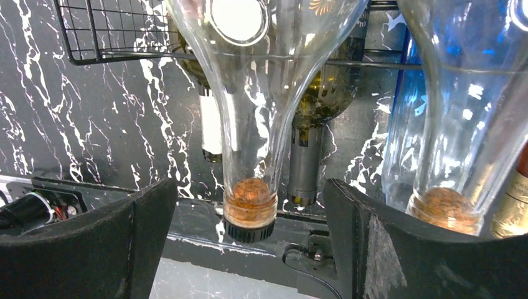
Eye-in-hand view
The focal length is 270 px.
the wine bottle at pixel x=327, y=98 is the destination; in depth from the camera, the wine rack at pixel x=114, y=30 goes closer
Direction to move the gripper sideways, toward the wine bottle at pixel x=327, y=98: right.
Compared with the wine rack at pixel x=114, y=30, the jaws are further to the right in the image.
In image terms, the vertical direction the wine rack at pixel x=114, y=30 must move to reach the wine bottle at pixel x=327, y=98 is down.
